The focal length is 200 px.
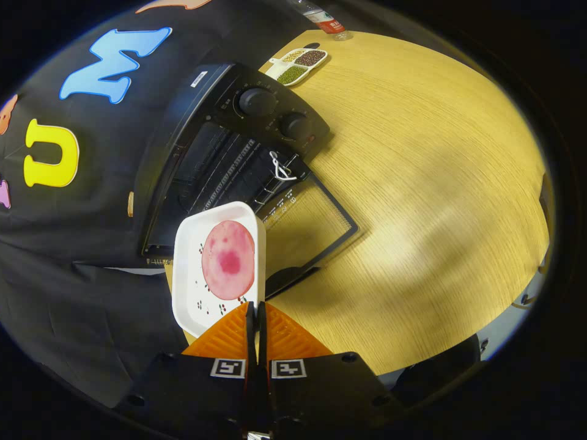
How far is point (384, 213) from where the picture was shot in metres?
0.21

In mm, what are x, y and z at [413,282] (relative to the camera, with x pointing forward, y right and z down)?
(170, 130, 73)

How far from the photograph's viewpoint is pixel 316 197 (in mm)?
282

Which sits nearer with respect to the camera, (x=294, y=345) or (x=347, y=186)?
(x=294, y=345)

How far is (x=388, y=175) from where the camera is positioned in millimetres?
218

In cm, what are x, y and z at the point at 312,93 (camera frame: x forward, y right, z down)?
(31.1, 5.1, -28.8)

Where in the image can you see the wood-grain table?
(434, 183)

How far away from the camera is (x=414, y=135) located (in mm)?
194

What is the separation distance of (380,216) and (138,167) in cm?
69.9

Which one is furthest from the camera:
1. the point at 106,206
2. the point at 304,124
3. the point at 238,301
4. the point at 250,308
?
the point at 106,206

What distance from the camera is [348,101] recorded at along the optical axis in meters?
0.26

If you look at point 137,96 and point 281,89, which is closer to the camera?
point 281,89

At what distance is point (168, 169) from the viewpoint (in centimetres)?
17.2

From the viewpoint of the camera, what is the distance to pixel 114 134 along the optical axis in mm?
352

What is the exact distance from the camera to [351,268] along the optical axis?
22.7 cm

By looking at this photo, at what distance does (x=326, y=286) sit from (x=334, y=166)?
19.2 cm

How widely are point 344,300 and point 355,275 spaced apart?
39 mm

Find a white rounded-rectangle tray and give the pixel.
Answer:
(189, 269)

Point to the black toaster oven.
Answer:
(233,140)

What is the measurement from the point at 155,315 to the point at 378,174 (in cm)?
89.2
